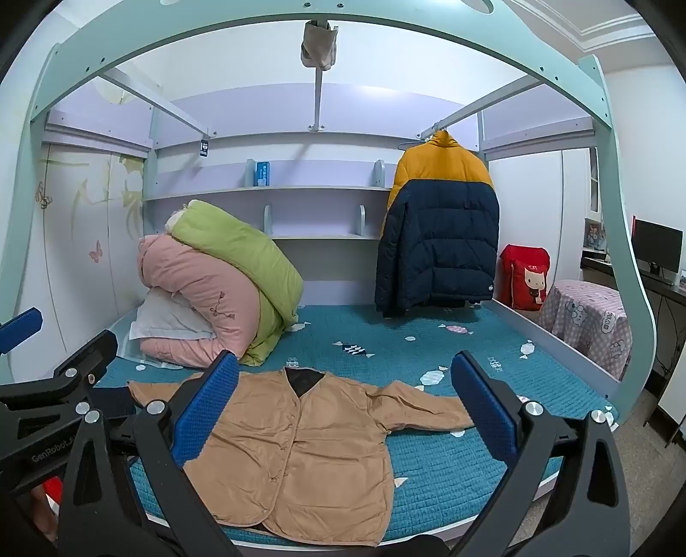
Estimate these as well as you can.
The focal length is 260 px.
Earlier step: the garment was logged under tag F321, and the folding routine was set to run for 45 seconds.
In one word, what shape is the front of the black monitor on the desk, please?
Rectangular

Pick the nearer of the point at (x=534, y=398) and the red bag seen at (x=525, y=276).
point at (x=534, y=398)

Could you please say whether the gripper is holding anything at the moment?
The grippers do not appear to be holding anything; their jaws are open.

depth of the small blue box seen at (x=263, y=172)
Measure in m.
1.21

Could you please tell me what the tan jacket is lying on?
The tan jacket is lying on a bed with a teal quilted cover.

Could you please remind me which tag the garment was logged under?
Tag F321

